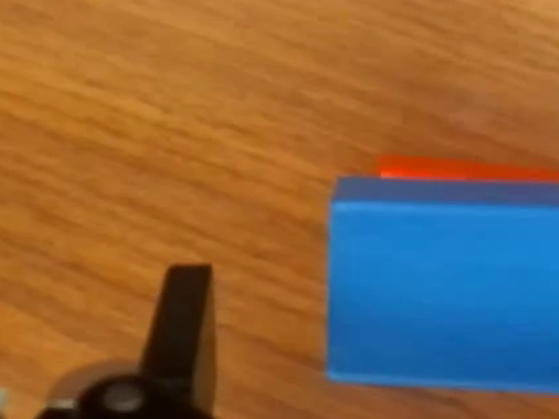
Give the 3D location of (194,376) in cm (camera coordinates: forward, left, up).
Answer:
(12.6, 1.1, -2.1)

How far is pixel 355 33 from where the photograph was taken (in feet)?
0.67

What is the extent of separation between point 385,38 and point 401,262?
6.6 centimetres

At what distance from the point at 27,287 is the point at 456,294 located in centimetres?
10.7

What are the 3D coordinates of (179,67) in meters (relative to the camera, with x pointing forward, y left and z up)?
(0.210, 0.021, 0.031)

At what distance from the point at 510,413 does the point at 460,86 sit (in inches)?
2.85

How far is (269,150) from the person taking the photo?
21.0 cm

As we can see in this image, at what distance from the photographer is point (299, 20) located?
206 mm

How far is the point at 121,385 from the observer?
0.379 ft

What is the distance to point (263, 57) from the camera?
0.21 m

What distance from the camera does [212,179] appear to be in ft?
0.70

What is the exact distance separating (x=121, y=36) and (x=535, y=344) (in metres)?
0.11

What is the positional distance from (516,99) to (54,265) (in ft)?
0.35

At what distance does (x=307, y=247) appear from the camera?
0.694 ft

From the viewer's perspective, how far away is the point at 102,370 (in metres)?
0.12

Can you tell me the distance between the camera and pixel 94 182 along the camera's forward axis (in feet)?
0.71

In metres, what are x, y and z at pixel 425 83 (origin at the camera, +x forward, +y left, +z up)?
(0.205, -0.031, 0.027)

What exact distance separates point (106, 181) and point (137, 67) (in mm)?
26
